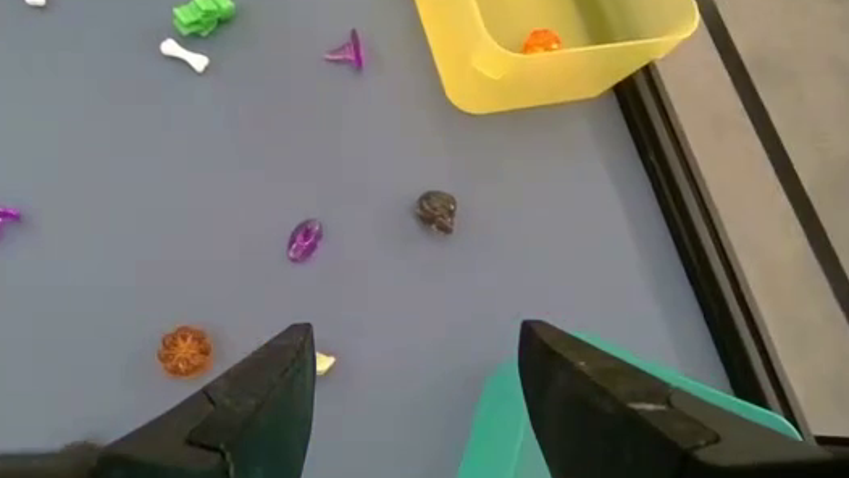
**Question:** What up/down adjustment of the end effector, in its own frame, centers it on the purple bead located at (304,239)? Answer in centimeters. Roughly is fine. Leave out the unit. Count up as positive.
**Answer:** -3

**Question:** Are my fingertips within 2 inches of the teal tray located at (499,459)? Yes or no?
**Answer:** no

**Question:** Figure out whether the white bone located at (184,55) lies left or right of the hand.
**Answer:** left

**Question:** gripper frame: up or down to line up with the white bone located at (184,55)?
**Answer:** up

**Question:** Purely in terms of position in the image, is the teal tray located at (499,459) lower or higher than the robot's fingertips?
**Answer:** lower

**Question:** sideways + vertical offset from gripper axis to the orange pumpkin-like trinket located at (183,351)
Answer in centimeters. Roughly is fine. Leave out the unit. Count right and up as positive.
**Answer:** -9, -7

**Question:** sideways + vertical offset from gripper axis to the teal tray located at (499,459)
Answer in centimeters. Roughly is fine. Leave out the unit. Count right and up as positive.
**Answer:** 4, -9

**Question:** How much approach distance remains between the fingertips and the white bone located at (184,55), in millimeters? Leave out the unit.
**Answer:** 206

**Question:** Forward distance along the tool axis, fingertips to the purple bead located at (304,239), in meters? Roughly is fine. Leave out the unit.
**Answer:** 0.16

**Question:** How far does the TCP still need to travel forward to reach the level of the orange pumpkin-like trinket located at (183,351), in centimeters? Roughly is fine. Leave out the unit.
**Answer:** 12

